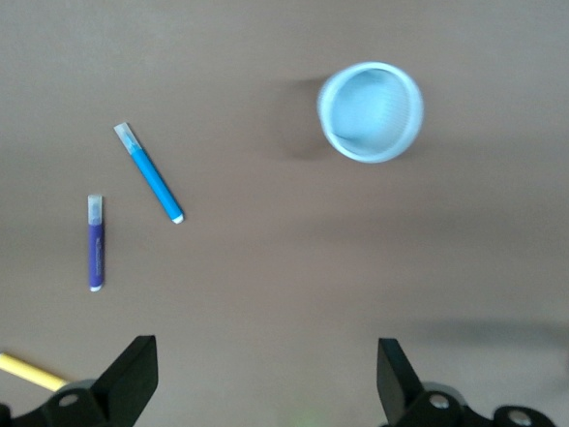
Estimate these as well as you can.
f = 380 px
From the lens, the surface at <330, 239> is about 49 centimeters away.
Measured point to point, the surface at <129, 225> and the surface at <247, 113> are 21 centimeters apart.
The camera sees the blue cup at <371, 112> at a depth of 43 centimeters.
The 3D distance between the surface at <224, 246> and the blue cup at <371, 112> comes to 25 centimeters.
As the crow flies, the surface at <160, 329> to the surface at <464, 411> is 51 centimeters.
